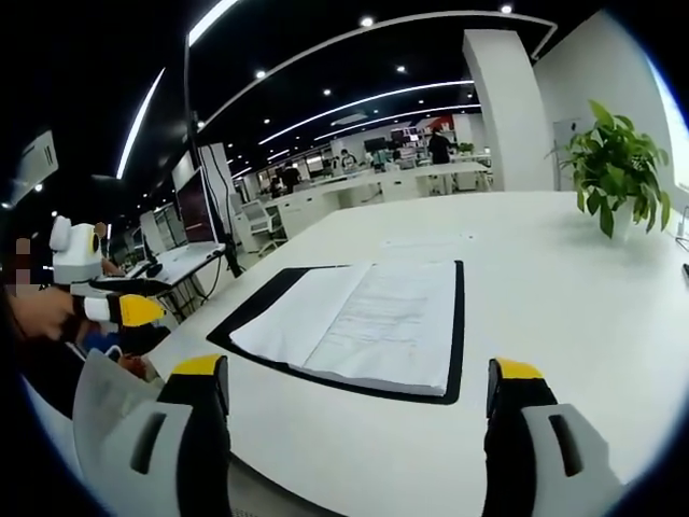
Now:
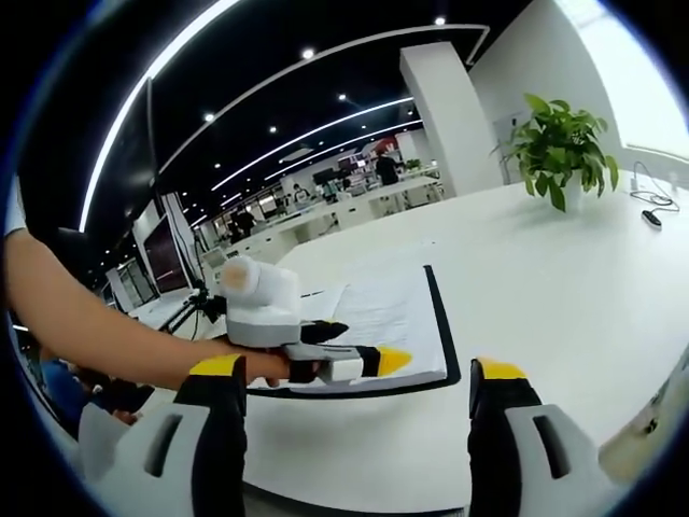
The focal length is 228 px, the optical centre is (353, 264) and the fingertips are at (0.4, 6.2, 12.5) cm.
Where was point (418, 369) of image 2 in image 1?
[418, 379]
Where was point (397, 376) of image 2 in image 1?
[396, 381]
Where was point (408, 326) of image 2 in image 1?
[422, 327]
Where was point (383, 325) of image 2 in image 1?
[398, 319]
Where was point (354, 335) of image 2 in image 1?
[365, 323]
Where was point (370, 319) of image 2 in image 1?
[387, 308]
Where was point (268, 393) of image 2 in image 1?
[268, 364]
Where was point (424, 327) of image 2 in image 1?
[438, 333]
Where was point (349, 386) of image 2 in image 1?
[349, 378]
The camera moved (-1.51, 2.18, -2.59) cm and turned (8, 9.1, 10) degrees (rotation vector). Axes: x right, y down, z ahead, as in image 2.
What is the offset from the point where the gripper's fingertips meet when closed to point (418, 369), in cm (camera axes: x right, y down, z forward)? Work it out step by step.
Same point in image 1: (418, 379)
Lens distortion: noticeable, but triangulation still works here
Corrected for the turn = (418, 379) rotated by (-8, -9.1, -10) degrees = (406, 405)
Parallax in y = 405 - 369 = 36 px
Pixels from centre = 405 - 264 = 141 px
Depth = (focal length * move down - pixels from centre * move ahead) / parallax = (228 * 2.18 - 141 * (-2.59)) / 36 = (497.04 - (-365.19)) / 36 = 862.23 / 36 = 24.0 cm
Right of the camera ~ 7.6 cm
Down from the camera ~ 12.4 cm
From the fingertips = (right, down, depth) - fingertips = (7.6, 12.4, 24.0) - (0.4, 6.2, 12.5) = (7.2, 6.2, 11.5) cm
Is that point where the fingertips would close? no
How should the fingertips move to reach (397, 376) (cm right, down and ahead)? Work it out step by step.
Same point in image 1: (396, 381)
Lens distortion: noticeable, but triangulation still works here
Corrected for the turn = (396, 381) rotated by (-8, -9.1, -10) degrees = (385, 414)
Parallax in y = 414 - 376 = 38 px
Pixels from centre = 414 - 264 = 150 px
Depth = (focal length * move down - pixels from centre * move ahead) / parallax = (228 * 2.18 - 150 * (-2.59)) / 38 = (497.04 - (-388.5)) / 38 = 885.54 / 38 = 23.3 cm
Right of the camera ~ 5.0 cm
Down from the camera ~ 12.7 cm
From the fingertips = (right, down, depth) - fingertips = (5.0, 12.7, 23.3) - (0.4, 6.2, 12.5) = (4.6, 6.5, 10.8) cm
Is that point where the fingertips would close? no
